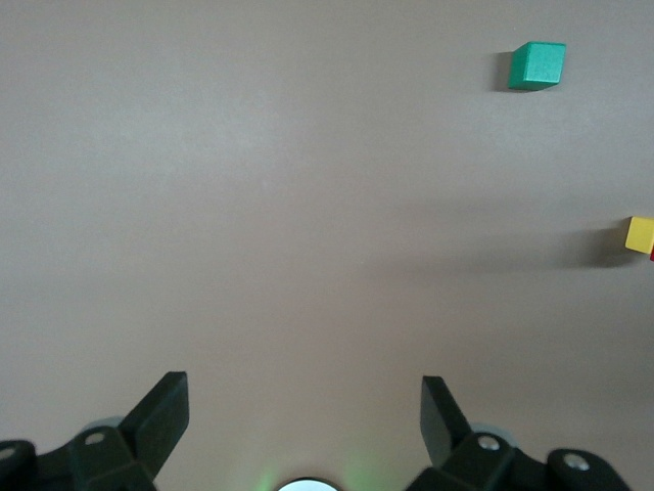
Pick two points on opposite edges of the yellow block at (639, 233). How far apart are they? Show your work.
Real size ≈ 5.1 cm
Edge pixels: (639, 217), (639, 251)
Apparent size = 251 − 217 = 34 px
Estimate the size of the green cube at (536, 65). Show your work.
Real size ≈ 6.0 cm
Edge pixels: (535, 89), (539, 42)
Apparent size = √((539 − 535)² + (89 − 42)²) = 47 px
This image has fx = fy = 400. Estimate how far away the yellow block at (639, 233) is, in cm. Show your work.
Distance from the camera = focal length × real size ÷ apparent size = 400 × 5.1 ÷ 34 = 60.0 cm
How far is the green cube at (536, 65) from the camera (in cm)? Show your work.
Distance from the camera = focal length × real size ÷ apparent size = 400 × 6.0 ÷ 47 = 51.1 cm
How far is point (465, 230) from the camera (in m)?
0.61
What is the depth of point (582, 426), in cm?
67.8
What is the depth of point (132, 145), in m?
0.59
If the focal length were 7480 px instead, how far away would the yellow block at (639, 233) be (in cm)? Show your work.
Distance from the camera = focal length × real size ÷ apparent size = 7480 × 5.1 ÷ 34 = 1122.0 cm
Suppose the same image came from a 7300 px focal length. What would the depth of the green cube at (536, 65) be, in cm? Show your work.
Distance from the camera = focal length × real size ÷ apparent size = 7300 × 6.0 ÷ 47 = 931.9 cm
